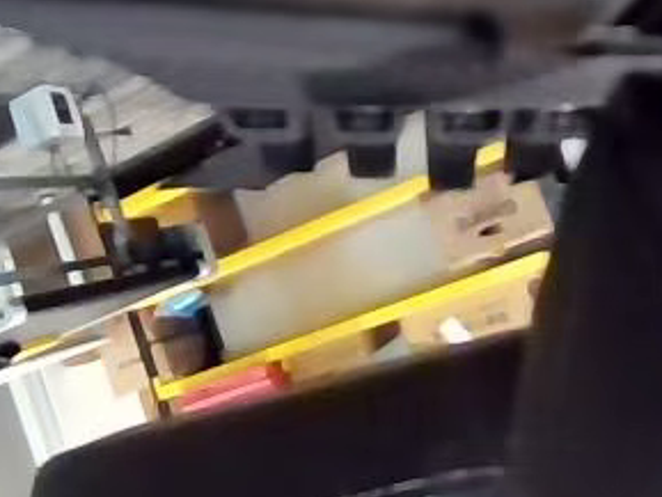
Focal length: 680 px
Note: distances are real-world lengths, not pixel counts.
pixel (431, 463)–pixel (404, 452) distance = 0.007 m
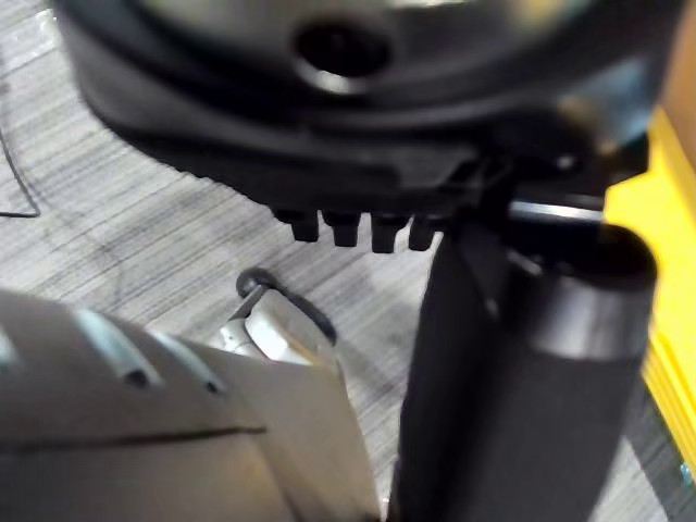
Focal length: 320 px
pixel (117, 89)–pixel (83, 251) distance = 0.623 m
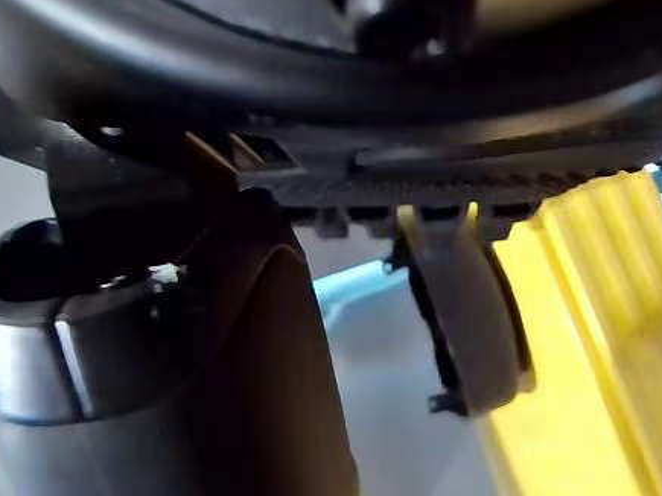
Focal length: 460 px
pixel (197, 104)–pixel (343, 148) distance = 0.019 m
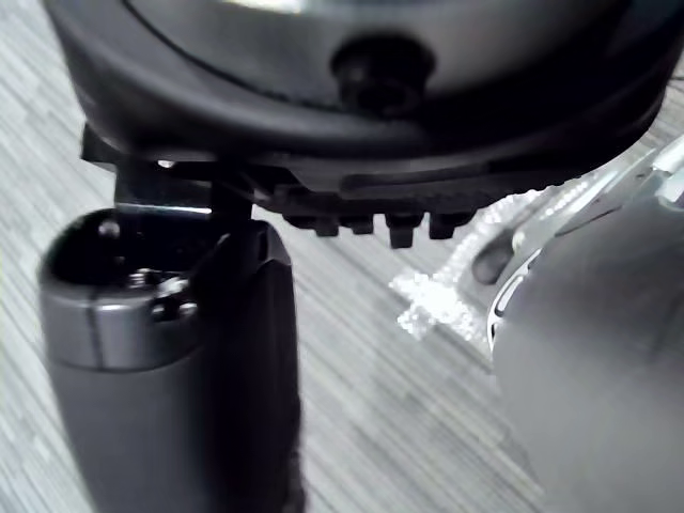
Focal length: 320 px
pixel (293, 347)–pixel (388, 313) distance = 0.577 m
